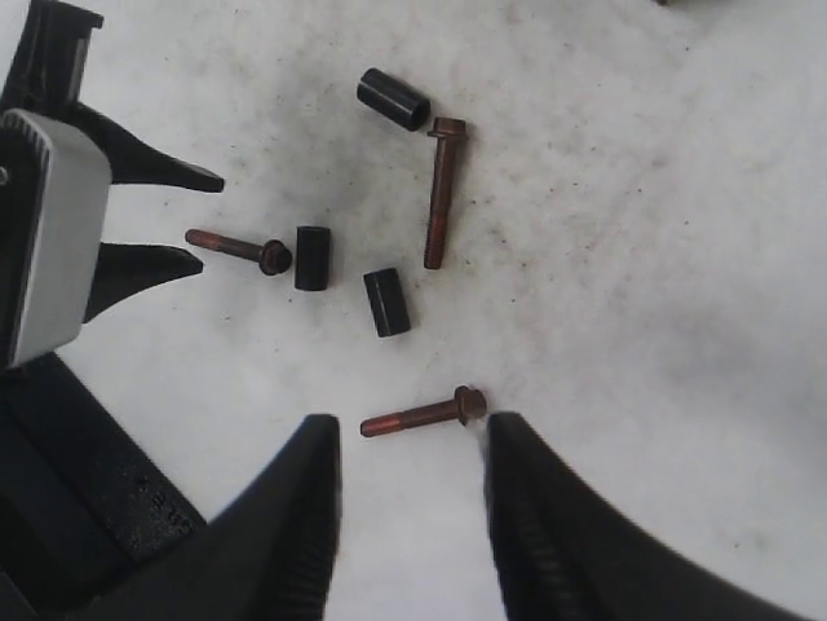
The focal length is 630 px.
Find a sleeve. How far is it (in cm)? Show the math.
Pixel: (313, 256)
Opposite edges: (311, 290), (314, 226)
Size in pixels = sqrt((314 - 311)^2 + (290 - 226)^2) = 64 px
Real size: about 3.4 cm
Distance = focal length * real size / size in pixels = 630 * 3.4 / 64 = 33.5 cm
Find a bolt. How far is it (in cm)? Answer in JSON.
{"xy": [239, 247], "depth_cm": 35.8}
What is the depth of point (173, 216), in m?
0.390
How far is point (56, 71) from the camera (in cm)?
23.5
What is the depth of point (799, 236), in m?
0.256
